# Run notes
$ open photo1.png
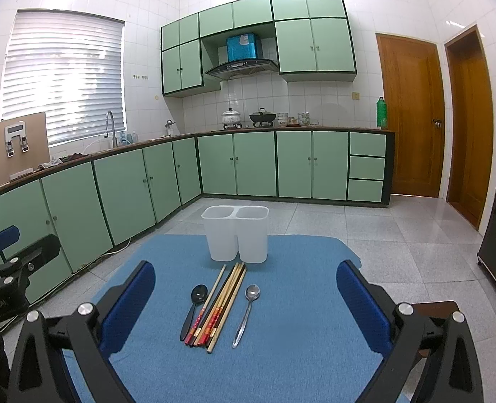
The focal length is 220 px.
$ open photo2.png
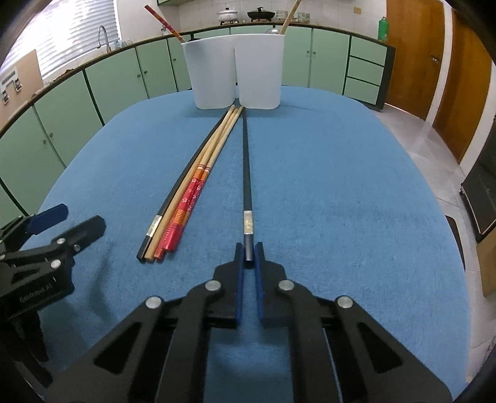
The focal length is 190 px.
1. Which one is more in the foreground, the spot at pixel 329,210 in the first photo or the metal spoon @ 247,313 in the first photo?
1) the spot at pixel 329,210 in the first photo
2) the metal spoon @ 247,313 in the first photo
2) the metal spoon @ 247,313 in the first photo
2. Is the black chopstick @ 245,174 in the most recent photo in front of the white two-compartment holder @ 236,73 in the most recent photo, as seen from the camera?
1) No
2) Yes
2) Yes
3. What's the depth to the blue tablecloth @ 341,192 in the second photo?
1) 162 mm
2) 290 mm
1) 162 mm
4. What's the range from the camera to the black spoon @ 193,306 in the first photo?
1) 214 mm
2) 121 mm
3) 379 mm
3) 379 mm
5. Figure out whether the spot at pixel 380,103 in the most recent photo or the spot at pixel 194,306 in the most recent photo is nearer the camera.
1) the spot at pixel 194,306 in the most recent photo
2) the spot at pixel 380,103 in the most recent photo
1) the spot at pixel 194,306 in the most recent photo
